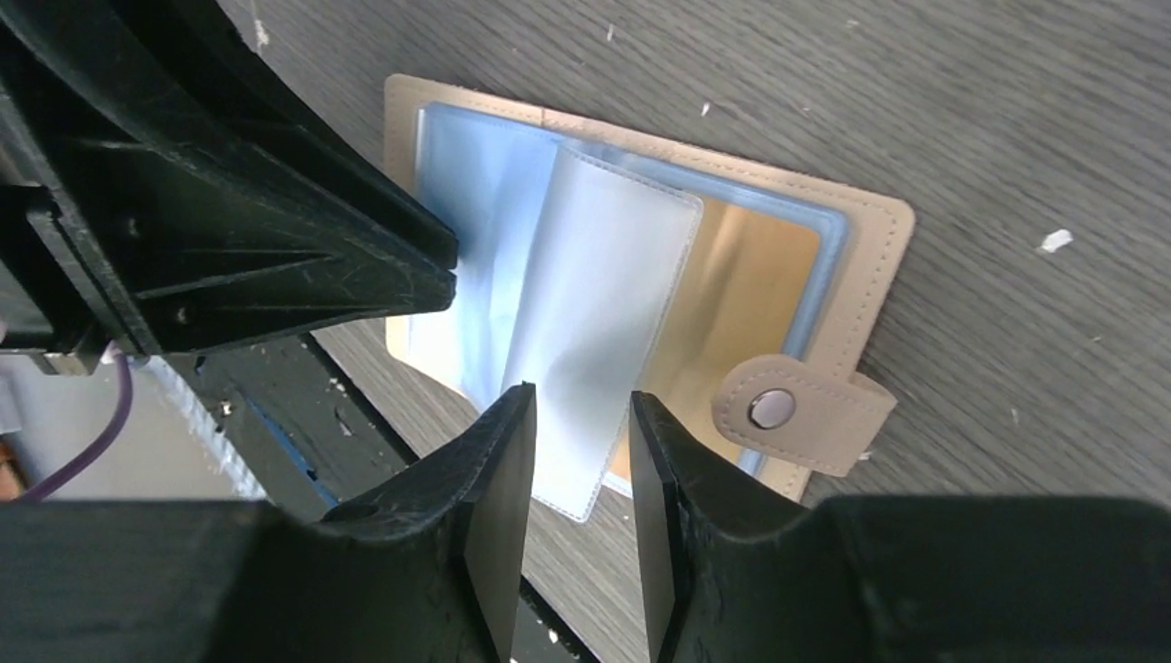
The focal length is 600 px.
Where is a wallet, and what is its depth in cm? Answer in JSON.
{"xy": [677, 270], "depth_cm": 15.3}
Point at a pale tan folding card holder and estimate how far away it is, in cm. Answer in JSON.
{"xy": [811, 442], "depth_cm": 13.4}
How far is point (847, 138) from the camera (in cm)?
13.3
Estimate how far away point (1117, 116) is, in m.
0.109
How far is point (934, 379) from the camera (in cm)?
13.5
